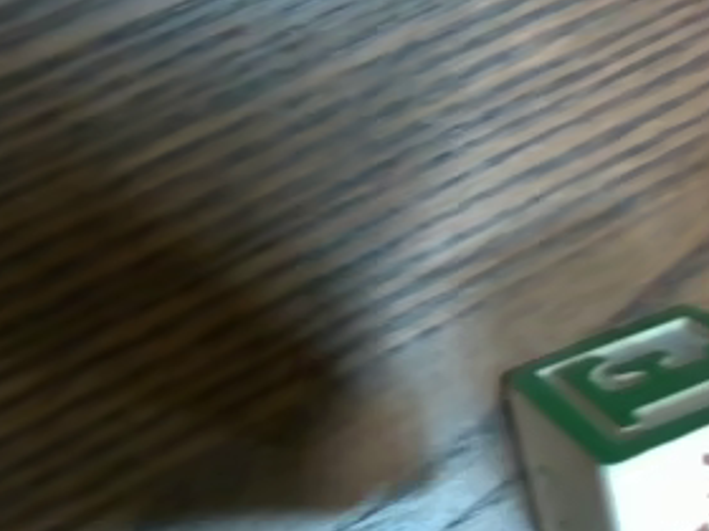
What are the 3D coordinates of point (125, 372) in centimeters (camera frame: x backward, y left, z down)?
(-10.0, 2.7, 1.3)

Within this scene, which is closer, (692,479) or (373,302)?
(692,479)

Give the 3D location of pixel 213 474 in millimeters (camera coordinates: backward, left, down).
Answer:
(-105, 17, 26)

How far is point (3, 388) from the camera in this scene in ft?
0.322

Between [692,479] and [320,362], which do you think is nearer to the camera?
[692,479]

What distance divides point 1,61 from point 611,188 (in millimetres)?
72

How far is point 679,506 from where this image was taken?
0.083m

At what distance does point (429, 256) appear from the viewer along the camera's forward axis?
104 millimetres

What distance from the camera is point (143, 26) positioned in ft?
0.303

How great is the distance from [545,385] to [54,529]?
0.206 ft

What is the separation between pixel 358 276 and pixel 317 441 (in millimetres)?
22

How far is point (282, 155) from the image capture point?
0.321 feet

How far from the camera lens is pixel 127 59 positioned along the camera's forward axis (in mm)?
93

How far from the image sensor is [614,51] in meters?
0.102

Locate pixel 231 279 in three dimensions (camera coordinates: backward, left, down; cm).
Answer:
(-10.0, 1.4, 0.2)

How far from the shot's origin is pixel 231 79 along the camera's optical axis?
0.312ft

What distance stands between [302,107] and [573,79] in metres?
0.034

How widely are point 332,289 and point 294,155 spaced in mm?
17

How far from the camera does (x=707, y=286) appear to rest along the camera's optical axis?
11.3cm
